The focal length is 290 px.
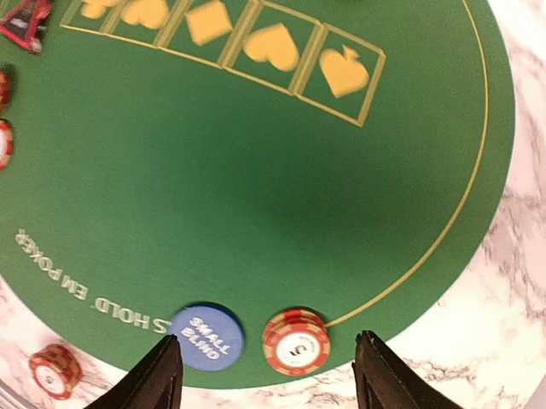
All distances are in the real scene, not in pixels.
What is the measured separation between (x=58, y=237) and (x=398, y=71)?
254 mm

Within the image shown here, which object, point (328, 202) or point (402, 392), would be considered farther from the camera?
point (328, 202)

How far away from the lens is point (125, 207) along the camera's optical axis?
166 millimetres

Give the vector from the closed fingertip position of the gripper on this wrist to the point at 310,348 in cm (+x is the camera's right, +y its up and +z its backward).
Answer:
(2.6, -3.8, -7.2)

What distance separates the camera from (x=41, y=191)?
0.534ft

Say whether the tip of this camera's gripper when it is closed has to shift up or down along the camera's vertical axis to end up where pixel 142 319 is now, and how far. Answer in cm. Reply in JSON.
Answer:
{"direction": "down", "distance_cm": 2.5}

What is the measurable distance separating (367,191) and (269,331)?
0.105 meters

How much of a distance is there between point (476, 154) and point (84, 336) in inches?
12.32

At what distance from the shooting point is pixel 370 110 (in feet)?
0.551

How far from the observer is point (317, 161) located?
0.169m

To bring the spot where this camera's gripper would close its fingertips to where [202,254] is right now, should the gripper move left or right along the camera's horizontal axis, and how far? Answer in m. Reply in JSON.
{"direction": "left", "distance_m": 0.039}

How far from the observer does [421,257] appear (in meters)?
0.175

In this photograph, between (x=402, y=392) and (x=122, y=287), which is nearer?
(x=402, y=392)

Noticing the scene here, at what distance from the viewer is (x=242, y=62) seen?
163mm

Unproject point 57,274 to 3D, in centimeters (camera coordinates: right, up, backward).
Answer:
(-14.6, -5.1, -16.7)

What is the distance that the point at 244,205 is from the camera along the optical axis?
0.554ft

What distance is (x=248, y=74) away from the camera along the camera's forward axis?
0.164 meters

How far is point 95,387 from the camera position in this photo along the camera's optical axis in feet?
0.574

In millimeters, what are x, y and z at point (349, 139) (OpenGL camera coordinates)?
(50, 38, -169)

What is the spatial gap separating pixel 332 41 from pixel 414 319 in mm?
195

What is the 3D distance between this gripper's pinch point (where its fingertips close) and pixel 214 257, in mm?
85

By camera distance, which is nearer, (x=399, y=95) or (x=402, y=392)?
(x=402, y=392)

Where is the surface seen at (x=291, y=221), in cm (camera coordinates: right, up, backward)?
(1.5, -1.1, -17.0)

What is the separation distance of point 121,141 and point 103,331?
12.9 cm

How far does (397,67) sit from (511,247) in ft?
0.563
